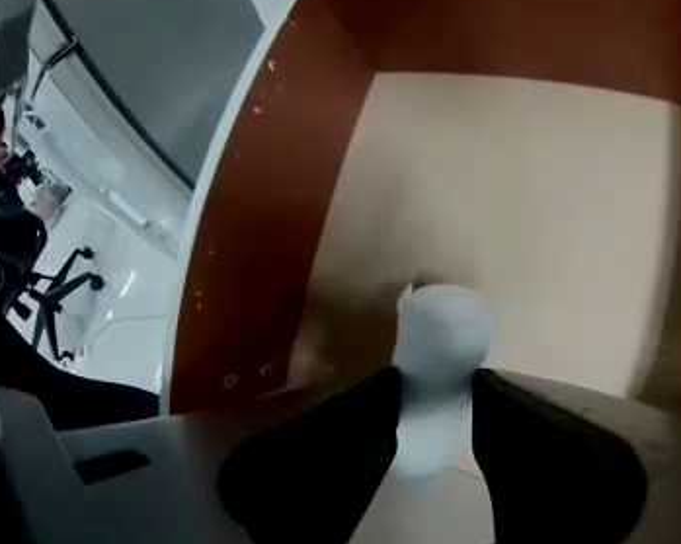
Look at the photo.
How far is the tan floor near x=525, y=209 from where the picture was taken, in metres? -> 0.163 metres
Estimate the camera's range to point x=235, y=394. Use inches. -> 8.5 inches
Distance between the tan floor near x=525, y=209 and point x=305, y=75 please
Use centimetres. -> 17.5 centimetres
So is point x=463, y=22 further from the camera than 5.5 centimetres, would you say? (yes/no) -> yes
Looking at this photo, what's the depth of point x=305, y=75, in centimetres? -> 17.5 centimetres
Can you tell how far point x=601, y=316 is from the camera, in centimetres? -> 13.9 centimetres
